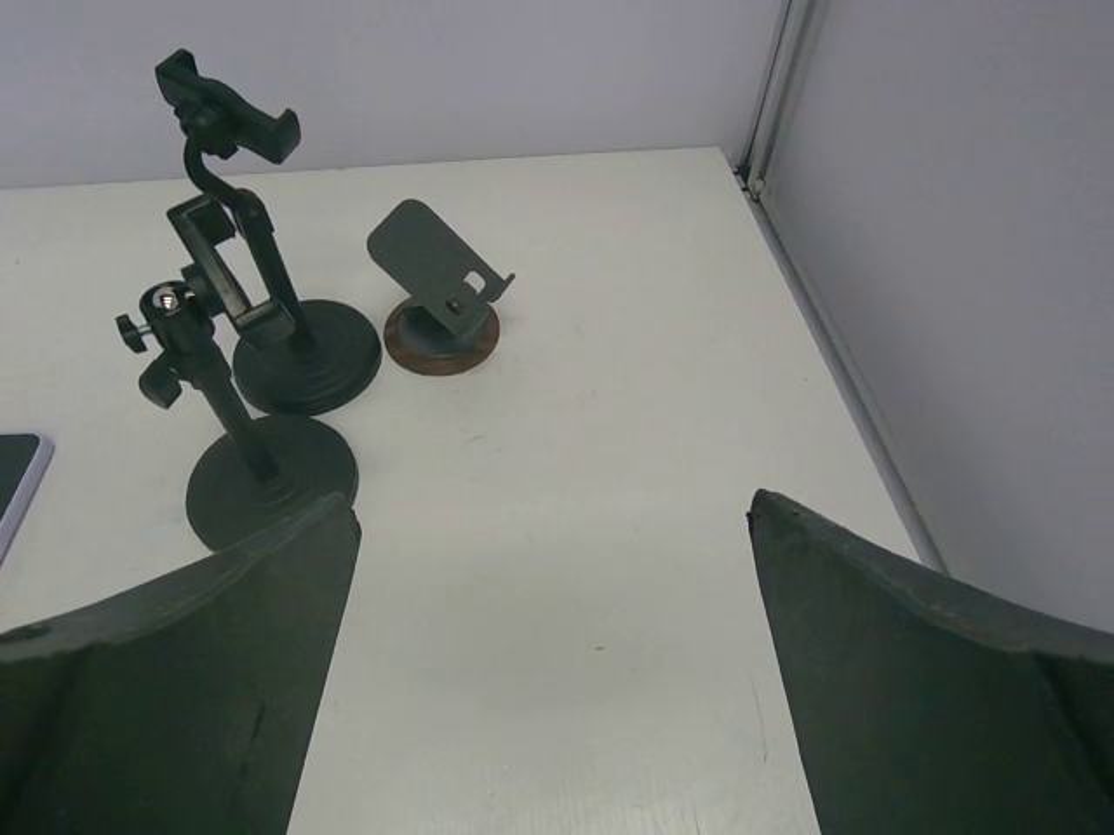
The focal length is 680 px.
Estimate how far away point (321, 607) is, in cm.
12.7
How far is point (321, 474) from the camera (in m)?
0.455
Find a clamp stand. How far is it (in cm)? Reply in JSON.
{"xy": [307, 373], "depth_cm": 50.8}
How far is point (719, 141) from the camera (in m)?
0.725
